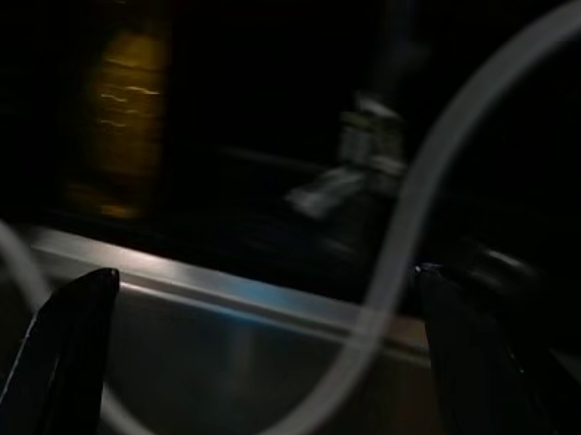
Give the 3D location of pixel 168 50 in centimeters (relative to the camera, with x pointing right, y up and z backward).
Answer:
(-9.4, 12.8, -43.8)

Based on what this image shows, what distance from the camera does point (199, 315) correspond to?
1.357ft

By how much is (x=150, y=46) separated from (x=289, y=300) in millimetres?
213

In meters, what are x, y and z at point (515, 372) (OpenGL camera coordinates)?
(0.028, -0.020, -0.080)

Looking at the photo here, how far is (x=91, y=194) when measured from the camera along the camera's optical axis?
1.516ft

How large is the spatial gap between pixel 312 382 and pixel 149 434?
4.62 inches

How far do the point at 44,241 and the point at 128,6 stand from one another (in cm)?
18.7

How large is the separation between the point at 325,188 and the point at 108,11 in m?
0.213

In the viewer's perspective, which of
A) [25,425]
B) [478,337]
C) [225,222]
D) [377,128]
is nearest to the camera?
[25,425]

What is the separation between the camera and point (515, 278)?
1.428ft

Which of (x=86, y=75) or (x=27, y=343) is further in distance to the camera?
(x=86, y=75)

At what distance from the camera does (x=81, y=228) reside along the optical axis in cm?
44.1

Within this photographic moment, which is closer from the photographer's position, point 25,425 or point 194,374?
point 25,425

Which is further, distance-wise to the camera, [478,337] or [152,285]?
[152,285]

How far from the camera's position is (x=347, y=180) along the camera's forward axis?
0.388m

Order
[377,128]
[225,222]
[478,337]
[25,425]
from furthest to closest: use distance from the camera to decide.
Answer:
1. [225,222]
2. [377,128]
3. [478,337]
4. [25,425]

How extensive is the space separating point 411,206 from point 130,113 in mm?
223

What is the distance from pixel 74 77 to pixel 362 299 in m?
0.280

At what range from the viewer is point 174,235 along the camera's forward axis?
0.447m

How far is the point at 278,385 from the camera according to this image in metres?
0.418

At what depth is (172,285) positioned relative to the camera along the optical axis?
1.359ft

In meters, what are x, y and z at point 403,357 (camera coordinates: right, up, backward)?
(0.071, -0.090, -0.395)

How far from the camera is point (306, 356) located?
0.410 metres
